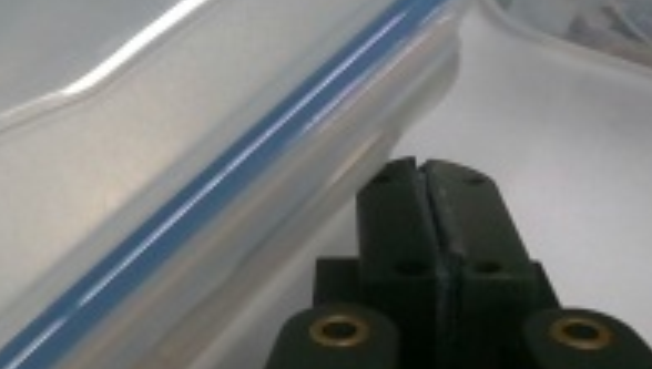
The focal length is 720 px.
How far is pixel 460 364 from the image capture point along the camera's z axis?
0.084 meters

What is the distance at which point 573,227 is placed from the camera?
154 mm

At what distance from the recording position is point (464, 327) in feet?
0.273

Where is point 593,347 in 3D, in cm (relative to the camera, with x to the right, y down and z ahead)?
(2.8, 1.7, 7.3)

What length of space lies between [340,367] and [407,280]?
1.7 cm

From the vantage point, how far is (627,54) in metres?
0.168

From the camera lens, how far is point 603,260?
5.94 inches

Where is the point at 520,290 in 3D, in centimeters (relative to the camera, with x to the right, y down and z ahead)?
(2.3, 1.3, 8.3)

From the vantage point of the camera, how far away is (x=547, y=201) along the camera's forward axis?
156mm

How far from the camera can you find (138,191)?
0.442ft

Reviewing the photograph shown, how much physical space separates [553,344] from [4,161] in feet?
0.347

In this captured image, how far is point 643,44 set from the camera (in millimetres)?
161

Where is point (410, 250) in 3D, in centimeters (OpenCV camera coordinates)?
(1.1, 0.9, 9.2)

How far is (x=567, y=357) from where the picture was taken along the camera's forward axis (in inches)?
2.81

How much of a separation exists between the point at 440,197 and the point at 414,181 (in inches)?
0.52
